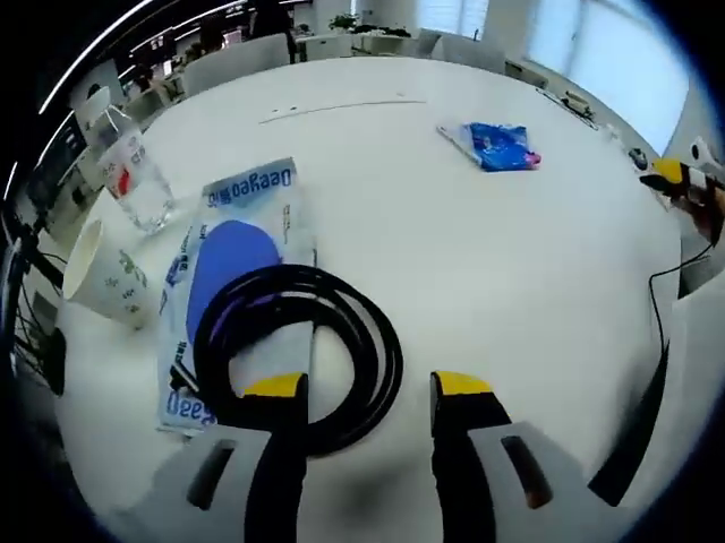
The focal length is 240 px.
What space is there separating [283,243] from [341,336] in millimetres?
81

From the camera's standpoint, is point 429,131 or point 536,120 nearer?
point 429,131

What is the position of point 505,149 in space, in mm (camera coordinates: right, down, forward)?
(188, -164, 261)

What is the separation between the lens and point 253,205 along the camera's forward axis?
0.613 ft

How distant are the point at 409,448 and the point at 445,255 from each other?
137 mm

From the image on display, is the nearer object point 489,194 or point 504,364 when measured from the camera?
point 504,364

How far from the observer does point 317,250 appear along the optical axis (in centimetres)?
17.5

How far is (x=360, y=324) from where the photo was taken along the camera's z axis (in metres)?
0.137

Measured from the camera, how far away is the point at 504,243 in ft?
0.604

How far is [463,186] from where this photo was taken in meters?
0.221

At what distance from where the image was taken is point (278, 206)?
185mm

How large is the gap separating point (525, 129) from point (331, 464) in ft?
1.429

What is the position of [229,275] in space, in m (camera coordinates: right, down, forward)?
(-0.099, 0.005, 0.149)

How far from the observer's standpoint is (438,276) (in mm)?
166

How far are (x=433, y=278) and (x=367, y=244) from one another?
5.4 cm

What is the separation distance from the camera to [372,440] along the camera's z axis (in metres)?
0.110

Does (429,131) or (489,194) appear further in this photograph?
(429,131)

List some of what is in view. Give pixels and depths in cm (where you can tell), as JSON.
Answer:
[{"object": "thin pale strip", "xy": [348, 105], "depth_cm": 32.5}, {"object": "blue snack packet", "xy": [493, 145], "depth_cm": 26.2}, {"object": "black wire", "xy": [653, 277]}, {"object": "coiled black cable", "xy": [380, 351]}, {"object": "white table", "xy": [487, 272], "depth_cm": 16.9}, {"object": "paper cup", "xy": [108, 277]}]
